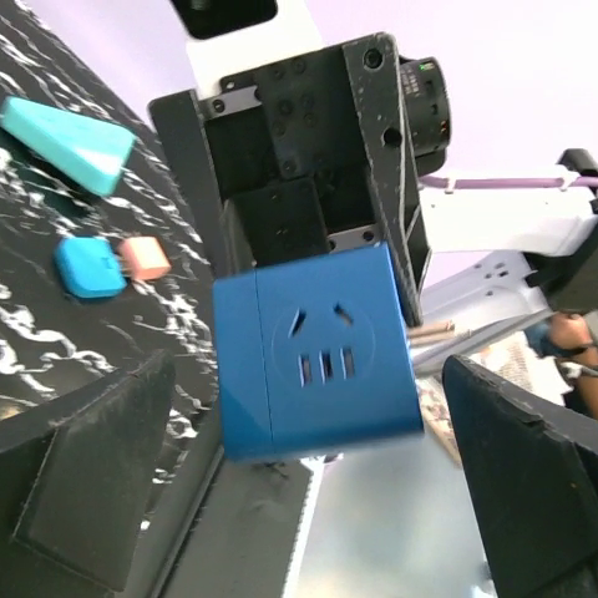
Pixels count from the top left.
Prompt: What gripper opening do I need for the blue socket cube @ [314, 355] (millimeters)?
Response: 53 mm

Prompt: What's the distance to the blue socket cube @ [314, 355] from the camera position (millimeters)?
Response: 134 mm

